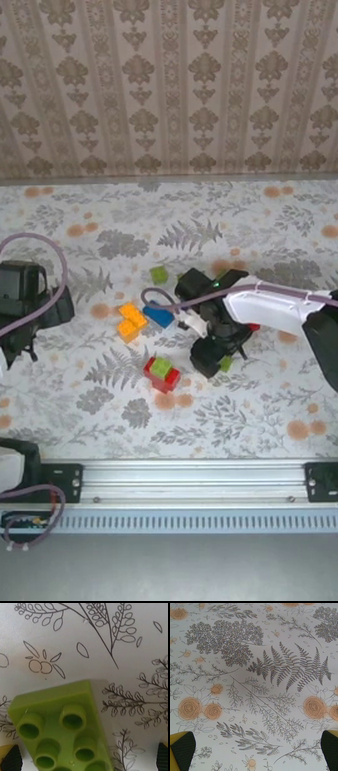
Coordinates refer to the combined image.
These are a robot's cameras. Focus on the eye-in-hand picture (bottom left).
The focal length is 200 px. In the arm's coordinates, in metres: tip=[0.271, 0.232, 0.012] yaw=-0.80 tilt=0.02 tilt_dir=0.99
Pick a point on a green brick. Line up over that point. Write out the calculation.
Green brick: at (62, 744)
Where the gripper would land: (89, 753)
Error right in the image ≈ -0.011 m
Error up in the image ≈ 0.015 m
Image right, in the arm's axes = (cos(yaw), sin(yaw)) = (cos(-0.80), sin(-0.80)) = (0.697, -0.717)
Image up, in the arm's axes = (-sin(yaw), cos(yaw)) = (0.717, 0.697)
Move = error right × image right + error up × image up = -0.011 × (0.697, -0.717) + 0.015 × (0.717, 0.697) = (0.003, 0.018) m
New position = tip + move = (0.271, 0.232) + (0.003, 0.018) = (0.274, 0.250) m
Length of the move = √(0.003² + 0.018²) = 0.018 m
Lined up to begin with (within 0.02 m)? 0.018 < 0.02, so yes
